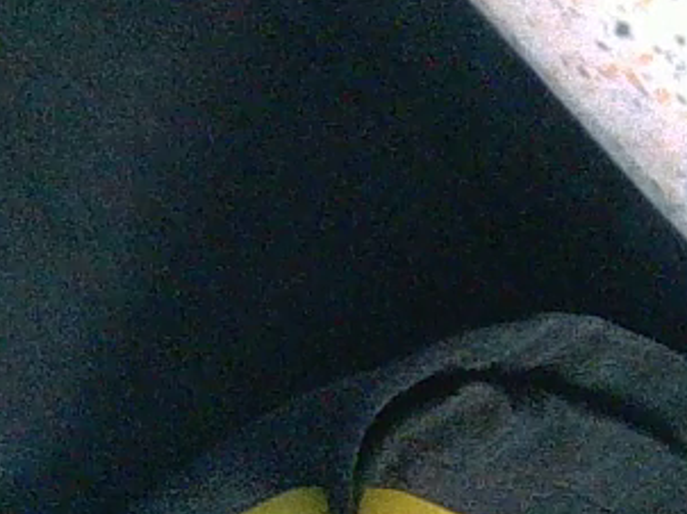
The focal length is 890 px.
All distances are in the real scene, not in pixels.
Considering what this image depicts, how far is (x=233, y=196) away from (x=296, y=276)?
0.02 m

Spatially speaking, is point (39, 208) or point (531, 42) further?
point (39, 208)

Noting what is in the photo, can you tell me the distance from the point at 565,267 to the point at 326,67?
5.1 cm

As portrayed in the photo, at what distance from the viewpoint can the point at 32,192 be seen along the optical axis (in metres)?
0.16

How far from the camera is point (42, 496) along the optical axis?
0.636ft

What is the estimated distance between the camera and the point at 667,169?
0.14 m

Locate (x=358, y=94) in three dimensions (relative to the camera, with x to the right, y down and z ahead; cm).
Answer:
(0.2, -2.6, 14.4)

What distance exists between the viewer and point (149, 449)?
0.18 metres

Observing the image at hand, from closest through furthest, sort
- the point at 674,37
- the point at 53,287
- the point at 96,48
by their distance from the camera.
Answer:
1. the point at 674,37
2. the point at 96,48
3. the point at 53,287

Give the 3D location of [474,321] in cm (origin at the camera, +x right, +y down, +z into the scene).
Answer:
(2.3, 1.1, 15.5)

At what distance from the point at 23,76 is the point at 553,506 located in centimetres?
11.6

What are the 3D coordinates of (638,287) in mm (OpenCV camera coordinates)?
(48, 5, 145)

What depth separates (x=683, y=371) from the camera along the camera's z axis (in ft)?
0.44

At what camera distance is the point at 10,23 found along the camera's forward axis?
0.15 m

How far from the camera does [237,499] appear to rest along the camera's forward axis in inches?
4.63

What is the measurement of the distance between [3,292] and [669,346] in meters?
0.12

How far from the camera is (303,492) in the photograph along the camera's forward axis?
0.300ft

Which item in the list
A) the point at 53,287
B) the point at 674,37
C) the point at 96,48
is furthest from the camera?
the point at 53,287

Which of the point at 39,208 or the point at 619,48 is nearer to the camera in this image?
the point at 619,48

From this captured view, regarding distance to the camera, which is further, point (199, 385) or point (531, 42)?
point (199, 385)

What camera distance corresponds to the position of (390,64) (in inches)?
5.52

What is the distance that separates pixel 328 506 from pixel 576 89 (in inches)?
3.09

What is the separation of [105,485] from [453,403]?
0.10 m
